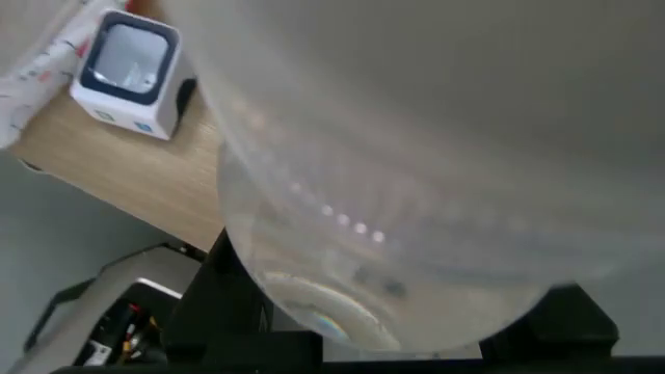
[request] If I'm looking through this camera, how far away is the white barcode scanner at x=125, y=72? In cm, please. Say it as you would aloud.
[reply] thirty-six centimetres
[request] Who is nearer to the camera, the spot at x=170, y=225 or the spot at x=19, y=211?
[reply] the spot at x=170, y=225
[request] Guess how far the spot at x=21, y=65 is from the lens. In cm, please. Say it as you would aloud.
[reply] forty-one centimetres
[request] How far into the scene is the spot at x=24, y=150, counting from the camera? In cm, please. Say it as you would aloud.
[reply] thirty-eight centimetres
